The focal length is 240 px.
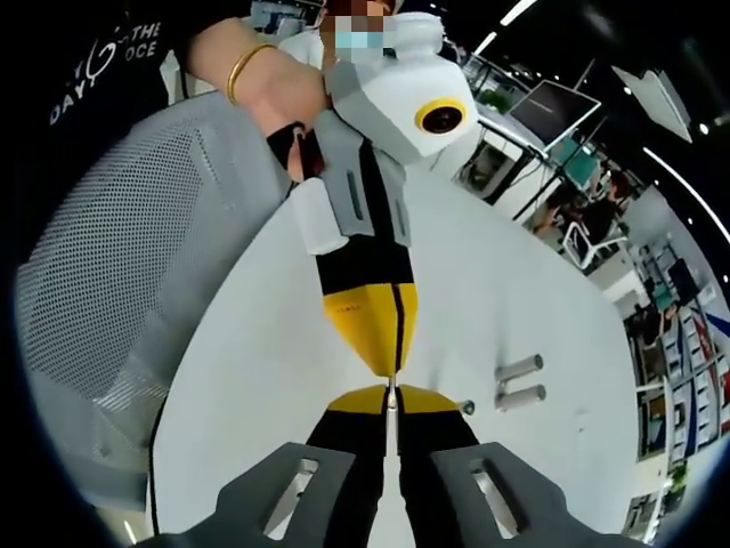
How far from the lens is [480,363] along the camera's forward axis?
26.5 cm

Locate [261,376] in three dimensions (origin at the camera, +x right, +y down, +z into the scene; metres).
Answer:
(-0.102, 0.085, 0.180)

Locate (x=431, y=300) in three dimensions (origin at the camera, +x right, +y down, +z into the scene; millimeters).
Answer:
(64, 27, 290)

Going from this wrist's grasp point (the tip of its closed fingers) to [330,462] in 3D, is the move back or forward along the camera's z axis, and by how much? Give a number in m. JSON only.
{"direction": "back", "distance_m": 0.076}

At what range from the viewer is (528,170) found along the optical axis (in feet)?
5.157

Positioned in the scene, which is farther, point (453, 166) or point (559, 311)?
point (453, 166)

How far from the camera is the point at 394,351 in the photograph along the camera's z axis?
0.370 feet

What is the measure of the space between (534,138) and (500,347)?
1.836 ft

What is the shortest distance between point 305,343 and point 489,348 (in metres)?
0.226

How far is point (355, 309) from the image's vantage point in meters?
0.107

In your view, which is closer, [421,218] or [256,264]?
[256,264]

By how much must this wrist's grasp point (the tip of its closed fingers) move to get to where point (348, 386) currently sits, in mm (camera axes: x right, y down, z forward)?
(-32, 36, 78)

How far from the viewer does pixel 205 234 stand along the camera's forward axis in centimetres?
22.2

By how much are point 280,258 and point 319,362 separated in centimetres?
12.0

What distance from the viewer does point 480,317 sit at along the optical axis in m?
0.305

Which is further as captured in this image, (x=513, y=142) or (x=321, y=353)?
(x=513, y=142)

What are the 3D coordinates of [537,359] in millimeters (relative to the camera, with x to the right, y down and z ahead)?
(176, 89, 216)

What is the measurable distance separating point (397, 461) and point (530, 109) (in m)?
0.911

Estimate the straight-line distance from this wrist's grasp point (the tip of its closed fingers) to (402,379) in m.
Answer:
0.107

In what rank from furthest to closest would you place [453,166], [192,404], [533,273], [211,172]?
[453,166] > [533,273] > [211,172] > [192,404]

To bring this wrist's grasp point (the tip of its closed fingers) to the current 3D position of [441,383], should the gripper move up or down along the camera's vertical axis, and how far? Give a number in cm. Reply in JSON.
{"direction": "down", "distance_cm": 5.0}

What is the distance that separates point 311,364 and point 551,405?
0.353m

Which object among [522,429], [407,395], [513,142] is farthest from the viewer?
[513,142]

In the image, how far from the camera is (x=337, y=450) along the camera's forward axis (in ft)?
0.187

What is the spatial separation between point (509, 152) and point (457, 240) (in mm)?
1666

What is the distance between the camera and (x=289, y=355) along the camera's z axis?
19.9cm

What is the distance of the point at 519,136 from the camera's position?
17.17 inches
